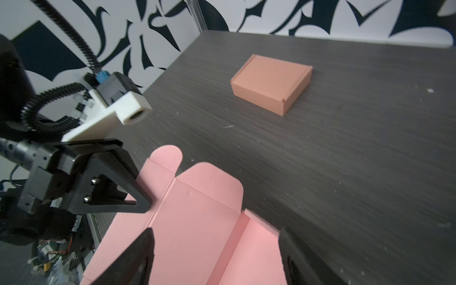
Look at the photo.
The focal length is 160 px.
Prompt: In the robot's view, is the orange box at [269, 81] narrower than 5 cm? Answer yes or no.
Response: No.

Prompt: To get the orange box at [269, 81] to the pink box at [217, 245], which way does it have to go in the frame: down or up?
Response: down

Prompt: The pink box at [217, 245] is the goal; which way does the orange box at [269, 81] move relative to the camera: farther or closer?
Response: closer

